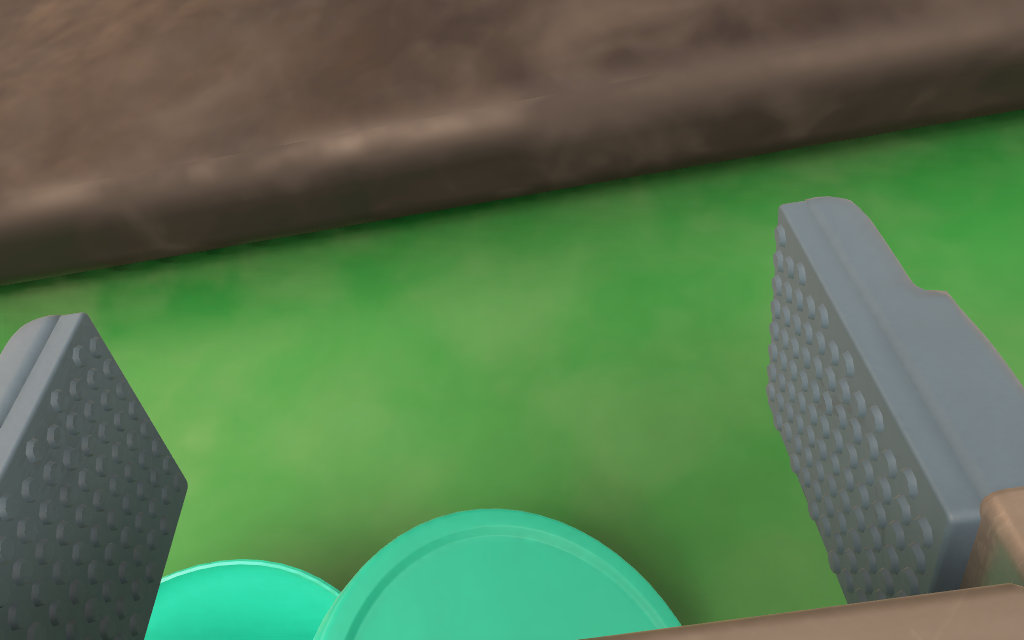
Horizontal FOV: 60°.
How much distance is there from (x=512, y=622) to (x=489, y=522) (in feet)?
0.080

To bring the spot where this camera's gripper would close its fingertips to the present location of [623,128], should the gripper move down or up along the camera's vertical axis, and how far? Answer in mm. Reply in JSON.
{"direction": "up", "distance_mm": 69}

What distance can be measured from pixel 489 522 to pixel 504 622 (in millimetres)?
24

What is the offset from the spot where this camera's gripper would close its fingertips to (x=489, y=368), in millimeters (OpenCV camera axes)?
(2, 10, 162)

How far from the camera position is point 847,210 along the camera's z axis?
0.112 meters

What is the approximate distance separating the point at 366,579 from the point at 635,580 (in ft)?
0.238

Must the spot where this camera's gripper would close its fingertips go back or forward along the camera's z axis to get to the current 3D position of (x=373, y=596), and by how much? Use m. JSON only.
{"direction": "forward", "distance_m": 0.063}

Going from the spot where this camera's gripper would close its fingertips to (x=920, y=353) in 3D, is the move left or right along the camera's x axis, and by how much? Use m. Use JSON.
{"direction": "right", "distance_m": 0.051}

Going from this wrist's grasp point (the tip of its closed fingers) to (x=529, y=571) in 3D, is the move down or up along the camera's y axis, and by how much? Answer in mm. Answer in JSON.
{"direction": "down", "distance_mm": 56}

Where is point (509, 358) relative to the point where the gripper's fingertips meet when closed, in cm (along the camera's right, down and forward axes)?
(0.8, 0.7, 16.2)

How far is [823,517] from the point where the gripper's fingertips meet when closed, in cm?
5.6

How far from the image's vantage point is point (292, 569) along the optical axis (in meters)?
0.207

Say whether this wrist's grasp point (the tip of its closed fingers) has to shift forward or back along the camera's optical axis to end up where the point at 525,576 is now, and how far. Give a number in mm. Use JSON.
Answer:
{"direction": "forward", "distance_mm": 84}

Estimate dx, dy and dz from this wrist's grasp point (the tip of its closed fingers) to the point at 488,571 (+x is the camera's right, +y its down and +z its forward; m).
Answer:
(0.003, 0.055, 0.080)

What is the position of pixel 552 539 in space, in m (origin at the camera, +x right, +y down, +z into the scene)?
(0.010, 0.056, 0.224)

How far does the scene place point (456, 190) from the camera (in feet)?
1.025

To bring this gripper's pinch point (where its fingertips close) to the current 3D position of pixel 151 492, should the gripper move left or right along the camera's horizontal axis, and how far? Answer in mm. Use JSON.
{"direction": "left", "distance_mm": 45}

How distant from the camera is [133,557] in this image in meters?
0.124

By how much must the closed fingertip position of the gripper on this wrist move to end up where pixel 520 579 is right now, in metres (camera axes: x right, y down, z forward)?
(0.011, 0.057, 0.083)

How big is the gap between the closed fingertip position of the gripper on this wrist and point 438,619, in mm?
92
